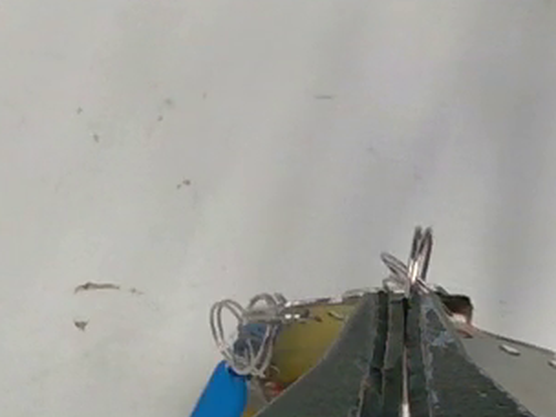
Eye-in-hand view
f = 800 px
Question: Please report the distance between the lens and the point at <222, 154>. (in centimeters)
Answer: The depth is 36.0 centimeters.

Question: Estimate how far the point at <154, 330> lies from the point at <310, 106> in the physical scene. (in centimeters)
Answer: 11.9 centimeters

Question: how far is it the point at <222, 154> to the point at <19, 320>
(in centimeters)
Answer: About 10.6 centimeters, straight-line.

Question: What depth would a depth sensor at the camera report for the point at <310, 106>? (in centimeters)
Answer: The point at <310, 106> sits about 36.5 centimeters away.

Question: What distance is the point at <384, 68> from the camera at? (in centimeters)
Answer: 37.0 centimeters or so.

